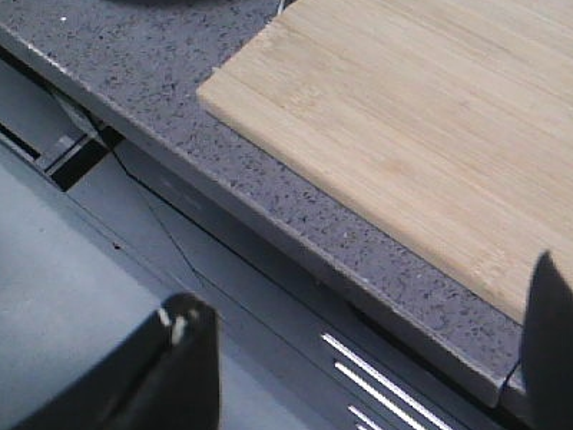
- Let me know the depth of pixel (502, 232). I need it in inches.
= 12.5
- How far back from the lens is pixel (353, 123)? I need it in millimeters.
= 360
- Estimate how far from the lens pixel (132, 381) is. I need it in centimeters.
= 8.9
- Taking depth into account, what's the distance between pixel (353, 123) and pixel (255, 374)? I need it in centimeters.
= 89.5
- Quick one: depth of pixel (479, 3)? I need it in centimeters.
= 38.5
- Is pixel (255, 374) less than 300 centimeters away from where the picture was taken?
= Yes.
